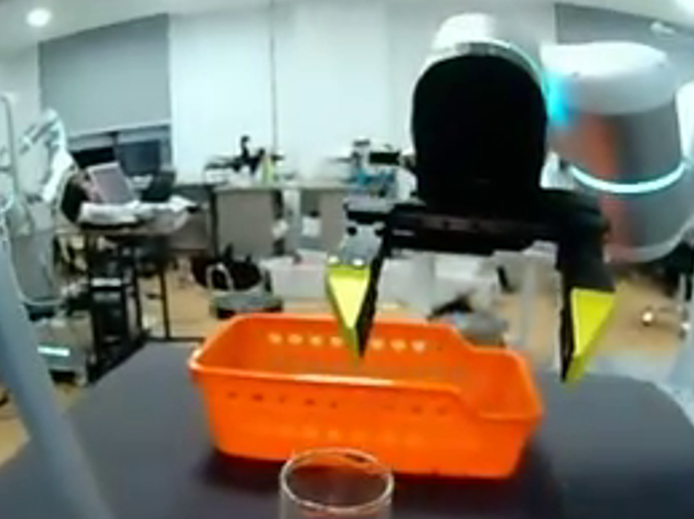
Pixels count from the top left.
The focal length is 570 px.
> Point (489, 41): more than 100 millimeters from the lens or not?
yes
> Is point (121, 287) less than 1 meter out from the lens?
no
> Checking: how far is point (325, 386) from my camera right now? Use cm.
Looks like 43.1 centimeters.
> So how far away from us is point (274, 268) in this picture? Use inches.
It's 144.5 inches away.
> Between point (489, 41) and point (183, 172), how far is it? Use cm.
Looks like 557.2 centimeters.
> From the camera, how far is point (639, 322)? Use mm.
3529 millimeters, roughly.
